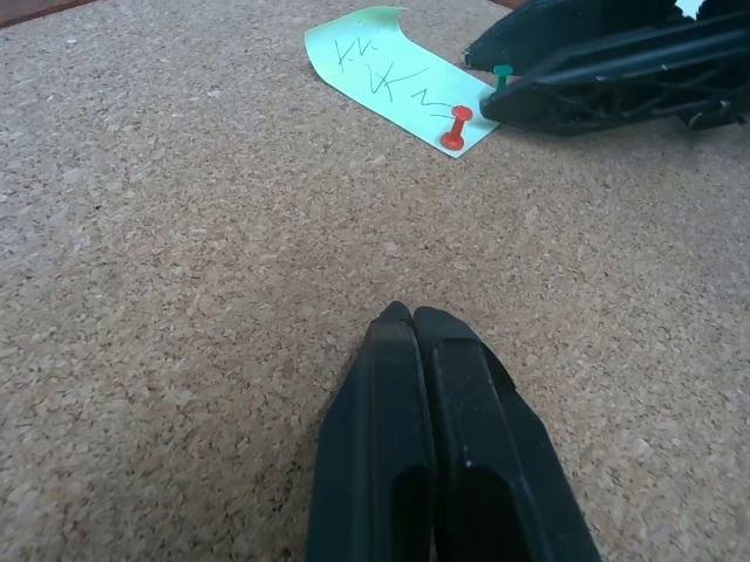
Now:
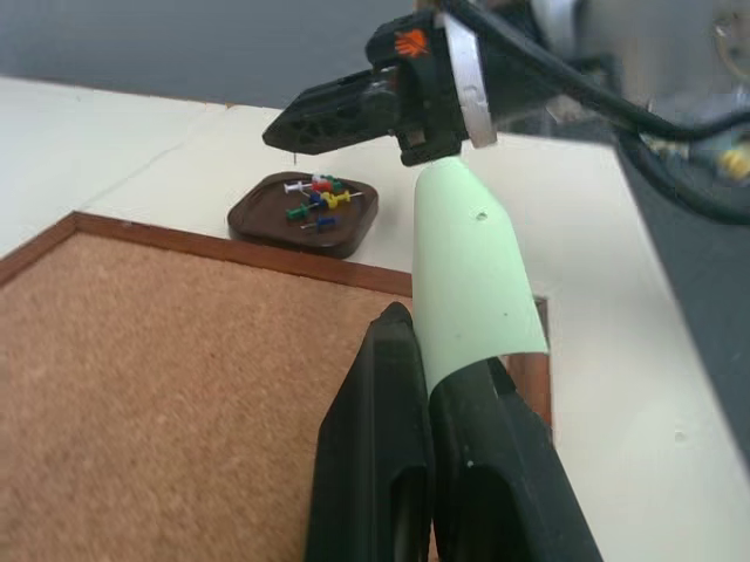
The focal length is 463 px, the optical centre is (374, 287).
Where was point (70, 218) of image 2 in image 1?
out of view
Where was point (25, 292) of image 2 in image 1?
out of view
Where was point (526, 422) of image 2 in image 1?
on the gripper
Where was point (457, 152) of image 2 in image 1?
out of view
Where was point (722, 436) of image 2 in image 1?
out of view
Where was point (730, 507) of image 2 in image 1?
out of view
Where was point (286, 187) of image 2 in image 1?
out of view
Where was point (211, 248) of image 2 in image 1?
out of view
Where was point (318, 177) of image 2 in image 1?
out of view
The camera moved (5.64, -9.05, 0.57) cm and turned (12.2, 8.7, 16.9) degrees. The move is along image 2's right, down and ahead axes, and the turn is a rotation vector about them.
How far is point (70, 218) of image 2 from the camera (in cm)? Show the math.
In image 1: out of view, so can't triangulate
Depth ≈ 28.9 cm
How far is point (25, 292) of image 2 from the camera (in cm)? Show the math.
In image 1: out of view, so can't triangulate
Depth ≈ 23.7 cm
